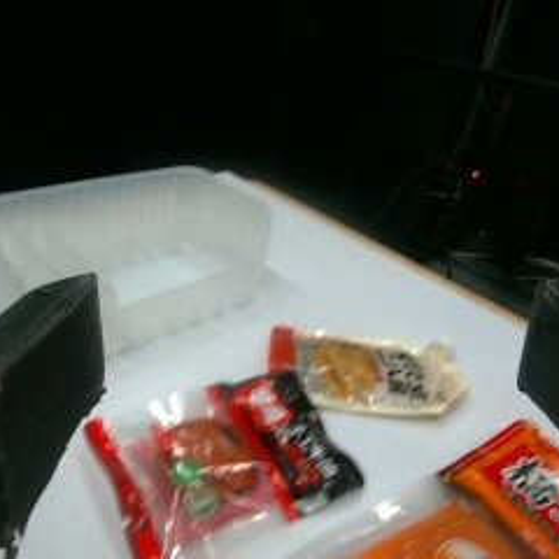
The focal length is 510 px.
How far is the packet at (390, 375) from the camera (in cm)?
41.3
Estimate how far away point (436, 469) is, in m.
0.35
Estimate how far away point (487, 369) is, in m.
0.45
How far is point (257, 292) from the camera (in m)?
0.52
